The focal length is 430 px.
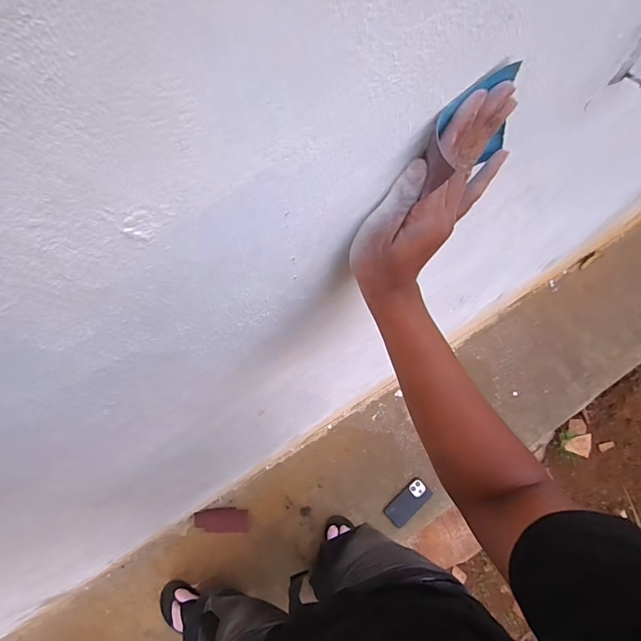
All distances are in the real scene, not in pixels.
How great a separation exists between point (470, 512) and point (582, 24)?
406mm

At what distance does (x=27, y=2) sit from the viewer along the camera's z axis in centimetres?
12.6

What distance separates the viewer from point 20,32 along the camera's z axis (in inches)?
5.11

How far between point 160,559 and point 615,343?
186.5cm

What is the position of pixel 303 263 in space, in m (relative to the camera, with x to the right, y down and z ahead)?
(-0.014, -0.045, 0.356)

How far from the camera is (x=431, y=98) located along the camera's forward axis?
27.5 centimetres

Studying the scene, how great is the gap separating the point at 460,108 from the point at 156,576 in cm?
151.9

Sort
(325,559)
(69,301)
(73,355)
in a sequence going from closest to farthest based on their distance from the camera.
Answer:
(69,301) → (73,355) → (325,559)

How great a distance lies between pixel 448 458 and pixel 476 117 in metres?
0.296

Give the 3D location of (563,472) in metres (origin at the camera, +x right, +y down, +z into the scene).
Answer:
(1.104, 0.693, 1.877)

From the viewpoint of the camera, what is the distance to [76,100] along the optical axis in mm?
153

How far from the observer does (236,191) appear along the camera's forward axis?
0.780 feet

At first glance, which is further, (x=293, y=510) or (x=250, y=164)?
(x=293, y=510)

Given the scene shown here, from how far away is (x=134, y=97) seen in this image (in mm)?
165

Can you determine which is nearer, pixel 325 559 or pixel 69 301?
pixel 69 301

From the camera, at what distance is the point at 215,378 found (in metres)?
0.448

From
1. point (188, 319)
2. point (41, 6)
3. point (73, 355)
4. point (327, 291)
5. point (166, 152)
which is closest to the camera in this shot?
point (41, 6)

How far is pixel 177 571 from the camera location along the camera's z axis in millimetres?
1315

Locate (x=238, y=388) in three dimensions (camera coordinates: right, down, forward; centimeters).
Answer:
(-10.4, 8.7, 53.1)

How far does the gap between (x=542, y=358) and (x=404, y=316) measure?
1.502 m

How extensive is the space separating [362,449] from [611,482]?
1.243 meters

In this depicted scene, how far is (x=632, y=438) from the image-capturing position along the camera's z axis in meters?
1.889

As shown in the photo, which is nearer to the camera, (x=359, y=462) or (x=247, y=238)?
(x=247, y=238)
